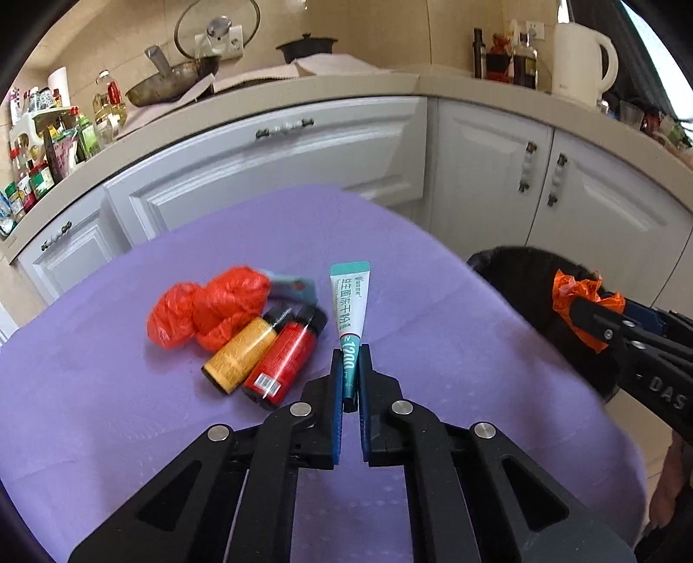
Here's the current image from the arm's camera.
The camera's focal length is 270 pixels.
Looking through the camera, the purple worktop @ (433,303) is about 18.4 centimetres away.
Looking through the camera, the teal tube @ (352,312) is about 12.8 centimetres away.
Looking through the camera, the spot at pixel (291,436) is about 6.4 centimetres away.
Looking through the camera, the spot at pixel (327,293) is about 20.2 centimetres away.
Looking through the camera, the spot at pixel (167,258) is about 26.2 centimetres away.
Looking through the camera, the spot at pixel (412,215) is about 83.2 centimetres away.
